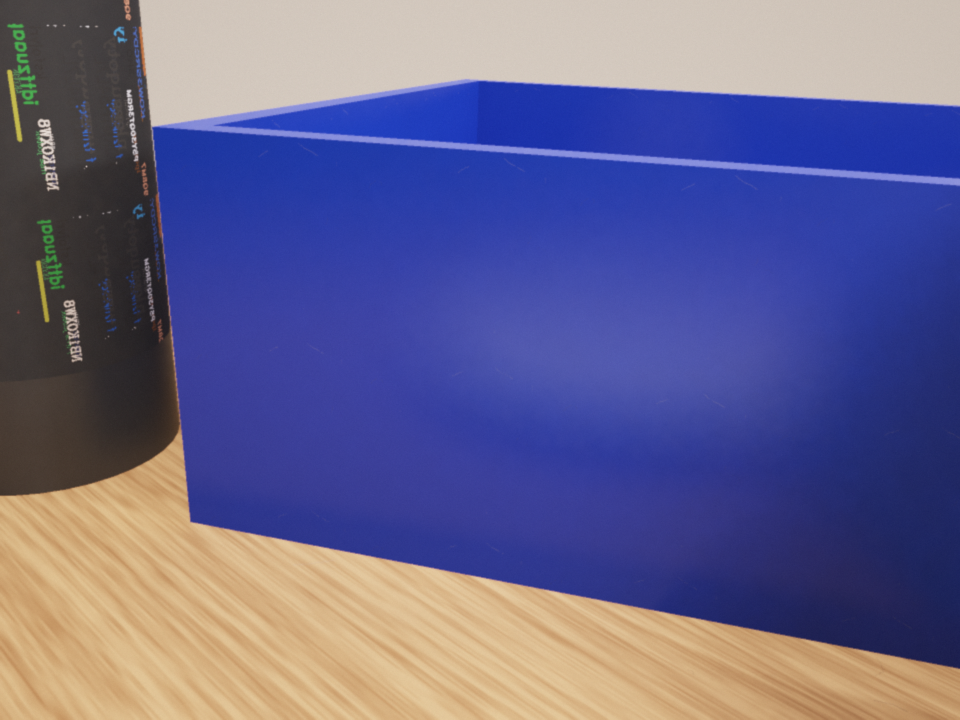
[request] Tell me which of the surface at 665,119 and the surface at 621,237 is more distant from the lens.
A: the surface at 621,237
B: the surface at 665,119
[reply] B
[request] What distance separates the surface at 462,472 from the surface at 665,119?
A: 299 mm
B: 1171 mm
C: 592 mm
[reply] A
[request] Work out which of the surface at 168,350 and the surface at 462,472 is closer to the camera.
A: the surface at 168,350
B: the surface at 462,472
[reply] B
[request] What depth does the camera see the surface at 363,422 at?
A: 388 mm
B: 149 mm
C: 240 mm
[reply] C
